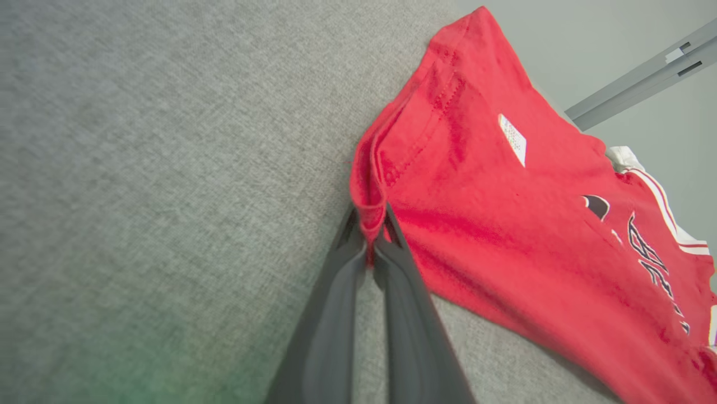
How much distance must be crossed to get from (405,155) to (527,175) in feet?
0.27

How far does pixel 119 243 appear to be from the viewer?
6.9cm

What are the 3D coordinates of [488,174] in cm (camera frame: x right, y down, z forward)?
(6.5, -0.9, 13.6)

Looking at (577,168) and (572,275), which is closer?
(572,275)

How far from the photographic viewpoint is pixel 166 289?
0.07 m

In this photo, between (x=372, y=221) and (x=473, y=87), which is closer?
(x=372, y=221)

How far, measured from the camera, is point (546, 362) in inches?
4.71

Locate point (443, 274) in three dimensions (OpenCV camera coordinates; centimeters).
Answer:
(3.5, 3.3, 10.9)

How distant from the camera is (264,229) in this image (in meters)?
0.09

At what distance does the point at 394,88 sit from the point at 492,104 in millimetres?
73

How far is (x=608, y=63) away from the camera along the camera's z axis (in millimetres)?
493

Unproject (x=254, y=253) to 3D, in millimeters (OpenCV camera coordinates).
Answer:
(-31, 19, 82)

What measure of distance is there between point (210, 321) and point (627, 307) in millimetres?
219

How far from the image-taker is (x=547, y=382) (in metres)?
0.12

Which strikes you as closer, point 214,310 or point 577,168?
point 214,310

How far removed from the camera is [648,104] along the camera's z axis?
513 mm

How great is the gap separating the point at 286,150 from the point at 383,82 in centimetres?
7.0

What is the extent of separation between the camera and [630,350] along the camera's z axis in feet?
0.46

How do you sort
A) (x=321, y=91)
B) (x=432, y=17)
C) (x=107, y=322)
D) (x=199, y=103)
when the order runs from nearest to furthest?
1. (x=107, y=322)
2. (x=199, y=103)
3. (x=321, y=91)
4. (x=432, y=17)

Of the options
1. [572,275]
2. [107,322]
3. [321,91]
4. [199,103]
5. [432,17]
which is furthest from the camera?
[432,17]

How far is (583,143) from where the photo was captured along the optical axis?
0.801ft

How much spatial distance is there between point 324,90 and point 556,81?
63.1cm

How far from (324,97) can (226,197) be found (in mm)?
60
